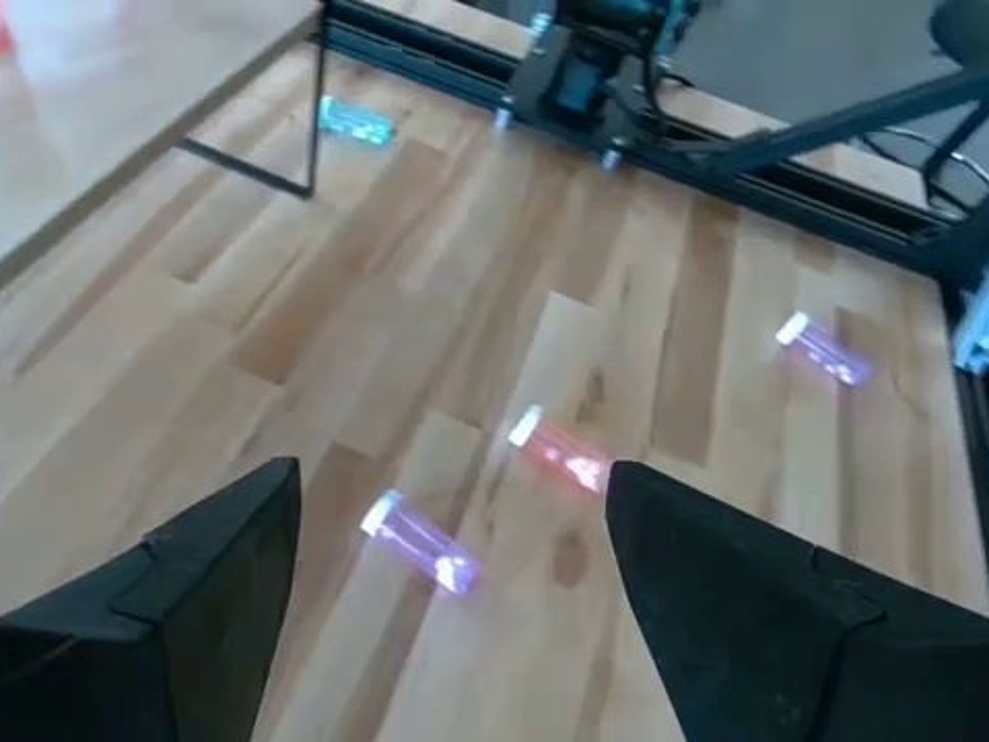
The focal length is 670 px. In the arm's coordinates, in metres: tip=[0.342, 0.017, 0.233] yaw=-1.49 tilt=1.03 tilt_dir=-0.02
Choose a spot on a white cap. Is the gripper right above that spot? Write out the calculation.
White cap: pixel (382, 508)
Spot straight below the gripper: below the picture
Offset right in the picture ~ 0.011 m
Offset up in the picture ~ 0.112 m
Picture right, in the arm's axes = (cos(yaw), sin(yaw)) = (cos(-1.49), sin(-1.49)) = (0.081, -0.997)
Picture up, in the arm's axes = (-sin(yaw), cos(yaw)) = (0.997, 0.081)
Move = offset right * picture right + offset up * picture up = 0.011 * (0.081, -0.997) + 0.112 * (0.997, 0.081) = (0.113, -0.002) m
New position = tip + move = (0.342, 0.017) + (0.113, -0.002) = (0.455, 0.015) m
Length of the move = sqrt(0.113**2 + (-0.002)**2) = 0.113 m
Lined up (within 0.02 m)? 0.113 >= 0.02, so no
